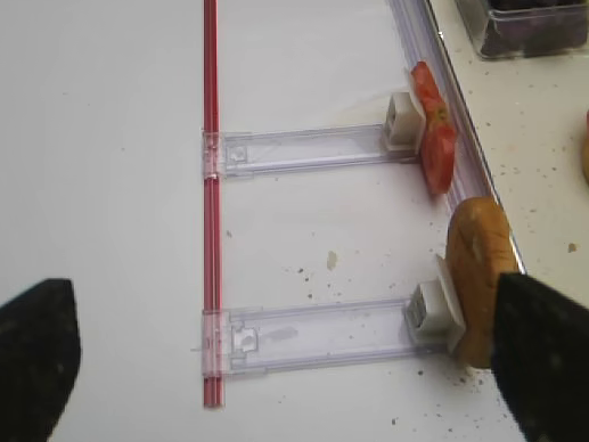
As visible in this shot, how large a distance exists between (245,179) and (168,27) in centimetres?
17.7

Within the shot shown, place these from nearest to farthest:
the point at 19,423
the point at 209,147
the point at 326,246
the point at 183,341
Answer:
the point at 19,423 → the point at 183,341 → the point at 326,246 → the point at 209,147

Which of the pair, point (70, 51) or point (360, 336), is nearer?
point (360, 336)

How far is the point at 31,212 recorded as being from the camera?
384mm

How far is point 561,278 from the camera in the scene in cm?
35.2

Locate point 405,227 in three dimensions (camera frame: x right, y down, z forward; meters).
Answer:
(0.073, 0.004, 0.373)

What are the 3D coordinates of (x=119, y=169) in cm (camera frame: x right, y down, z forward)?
(-12.7, -3.8, 40.1)

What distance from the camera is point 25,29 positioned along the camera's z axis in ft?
1.56

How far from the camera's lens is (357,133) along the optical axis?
0.41 m

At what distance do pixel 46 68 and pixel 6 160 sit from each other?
9.3 centimetres

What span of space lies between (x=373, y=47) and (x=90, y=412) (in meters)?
0.34

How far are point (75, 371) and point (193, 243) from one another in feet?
0.82

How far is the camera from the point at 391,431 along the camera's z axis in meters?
0.31

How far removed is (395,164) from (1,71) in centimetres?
32.9

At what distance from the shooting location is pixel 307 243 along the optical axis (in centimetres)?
36.9

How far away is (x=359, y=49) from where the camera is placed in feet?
1.50

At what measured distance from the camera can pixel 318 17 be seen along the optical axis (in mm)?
479

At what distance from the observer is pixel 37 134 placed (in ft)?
1.37

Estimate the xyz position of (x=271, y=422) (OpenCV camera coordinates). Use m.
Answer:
(-0.013, 0.109, 0.314)

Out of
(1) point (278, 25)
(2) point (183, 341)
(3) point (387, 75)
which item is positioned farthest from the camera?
(1) point (278, 25)

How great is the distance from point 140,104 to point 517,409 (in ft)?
1.25

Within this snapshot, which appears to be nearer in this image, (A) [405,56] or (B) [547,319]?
(B) [547,319]

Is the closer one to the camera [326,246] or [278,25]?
[326,246]
